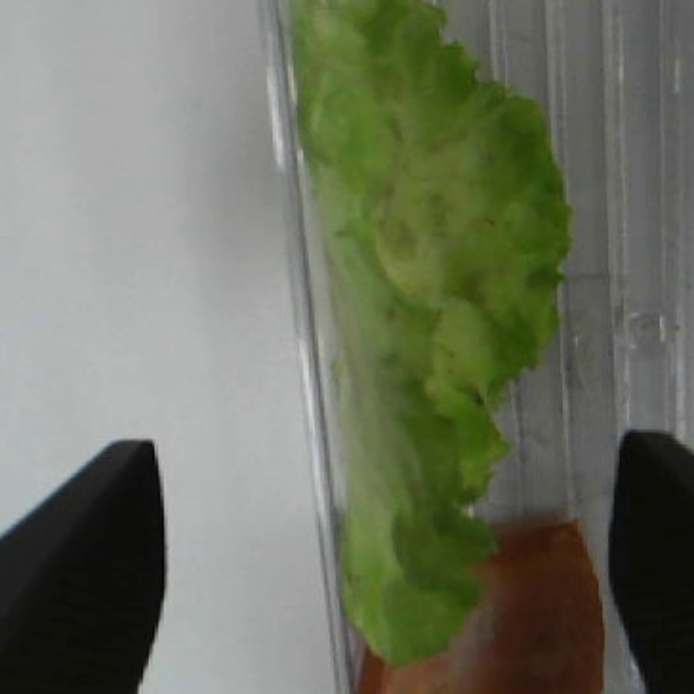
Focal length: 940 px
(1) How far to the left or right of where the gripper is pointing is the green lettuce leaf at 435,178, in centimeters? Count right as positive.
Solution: 1.1
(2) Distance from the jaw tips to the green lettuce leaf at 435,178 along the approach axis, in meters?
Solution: 0.071
